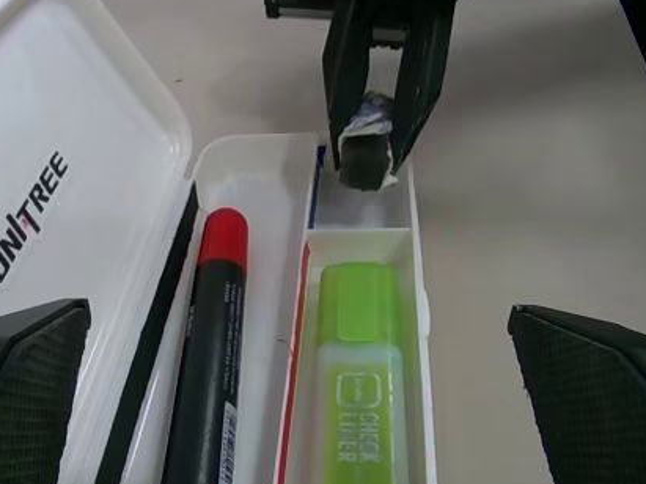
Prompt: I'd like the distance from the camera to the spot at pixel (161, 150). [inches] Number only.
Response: 8.9

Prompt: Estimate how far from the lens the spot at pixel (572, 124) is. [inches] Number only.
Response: 11.6

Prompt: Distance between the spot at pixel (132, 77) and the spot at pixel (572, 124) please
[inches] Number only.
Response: 7.6

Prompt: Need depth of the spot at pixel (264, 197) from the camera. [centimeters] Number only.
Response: 25.6

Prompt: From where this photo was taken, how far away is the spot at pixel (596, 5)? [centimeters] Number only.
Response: 37.4

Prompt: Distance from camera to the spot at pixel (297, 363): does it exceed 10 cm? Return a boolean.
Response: true

